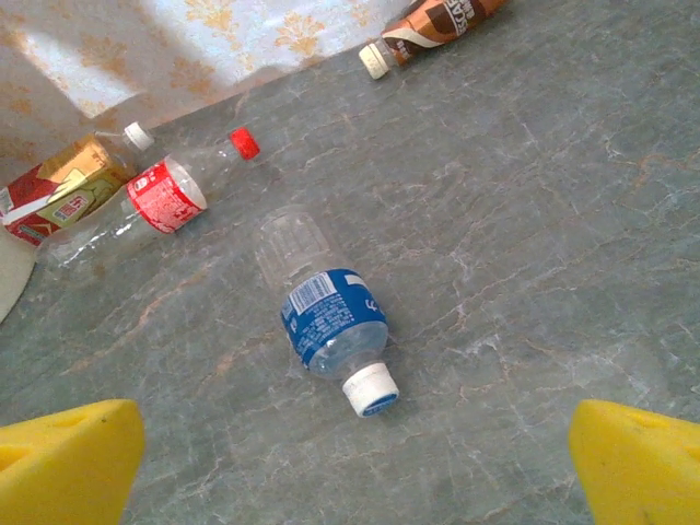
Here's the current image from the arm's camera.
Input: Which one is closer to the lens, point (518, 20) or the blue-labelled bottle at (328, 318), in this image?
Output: The blue-labelled bottle at (328, 318)
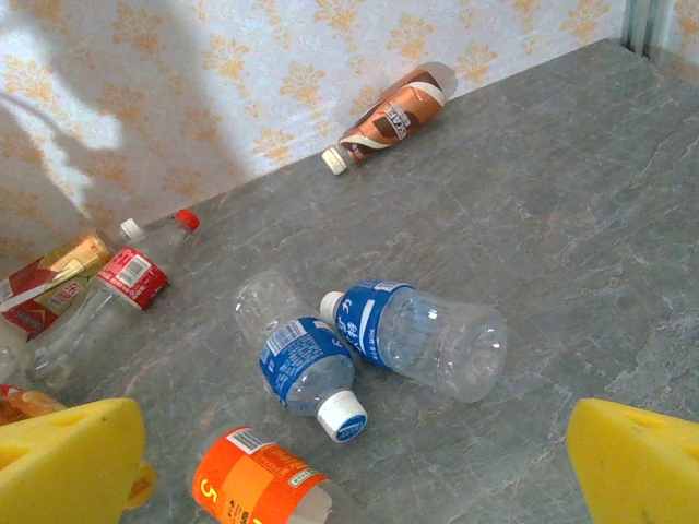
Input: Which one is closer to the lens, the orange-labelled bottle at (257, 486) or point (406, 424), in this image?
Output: The orange-labelled bottle at (257, 486)
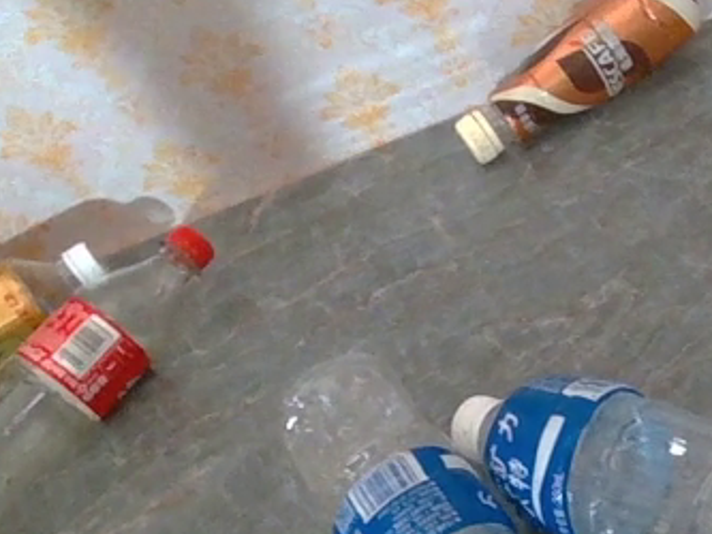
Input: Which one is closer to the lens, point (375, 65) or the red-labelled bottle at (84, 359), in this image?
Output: The red-labelled bottle at (84, 359)
